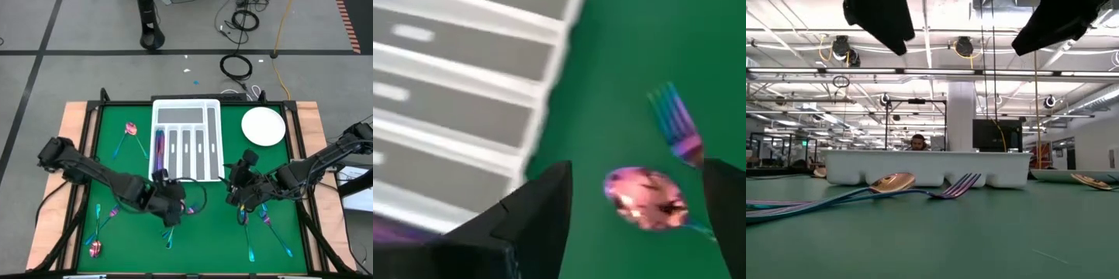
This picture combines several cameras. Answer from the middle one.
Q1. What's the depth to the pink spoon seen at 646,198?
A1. 245 millimeters.

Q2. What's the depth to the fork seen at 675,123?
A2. 275 millimeters.

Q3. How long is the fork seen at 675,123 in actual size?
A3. 70 millimeters.

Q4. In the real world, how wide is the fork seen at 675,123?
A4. 27 millimeters.

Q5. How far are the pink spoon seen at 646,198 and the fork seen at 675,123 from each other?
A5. 68 millimeters.

